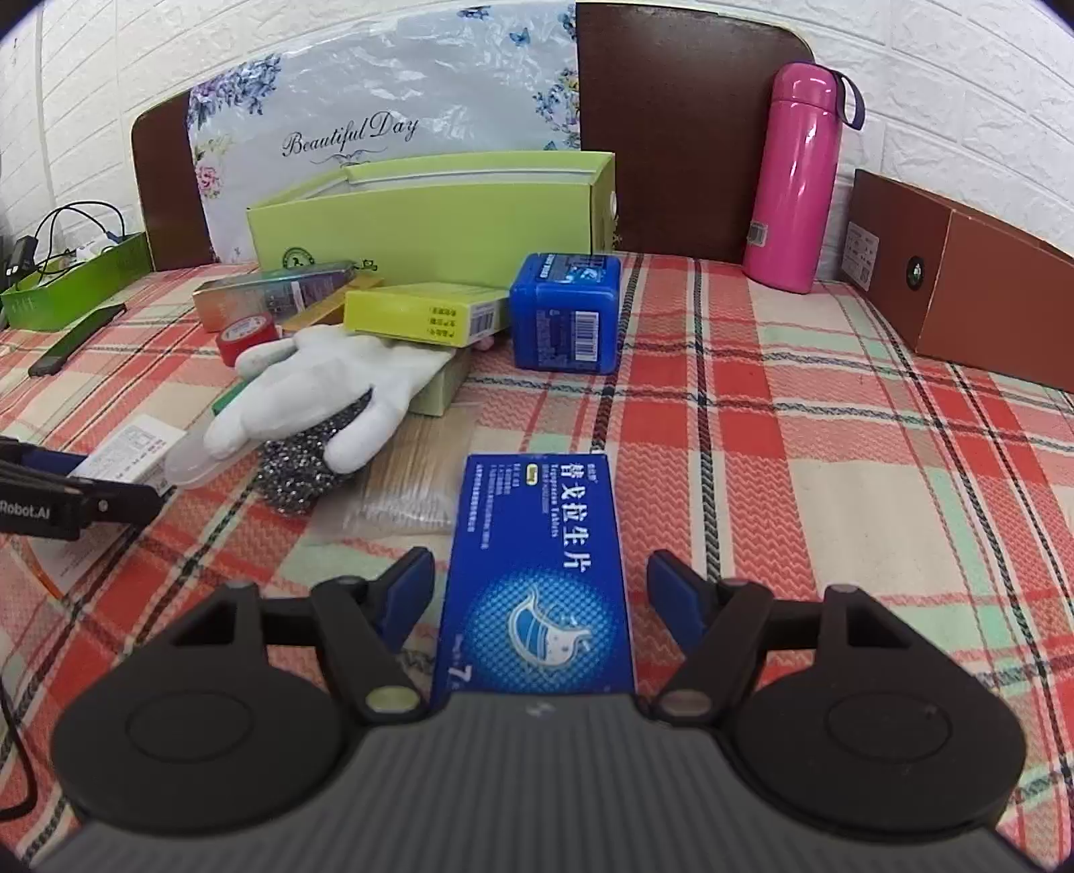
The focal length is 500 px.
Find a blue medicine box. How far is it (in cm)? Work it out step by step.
Position in the image: (538, 538)
Edges: (447, 578), (622, 570)
Span in pixels = sqrt((622 - 447)^2 + (578 - 570)^2) = 175 px
Actual span ≈ 5.0 cm
Distance from the camera = focal length * actual span / span in pixels = 500 * 5.0 / 175 = 14.3 cm
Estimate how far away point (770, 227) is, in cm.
34.3
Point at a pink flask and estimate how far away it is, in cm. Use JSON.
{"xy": [796, 182], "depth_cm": 31.6}
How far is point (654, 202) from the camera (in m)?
0.415
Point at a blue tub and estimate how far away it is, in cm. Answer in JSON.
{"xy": [564, 313], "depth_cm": 25.7}
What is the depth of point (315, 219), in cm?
32.0
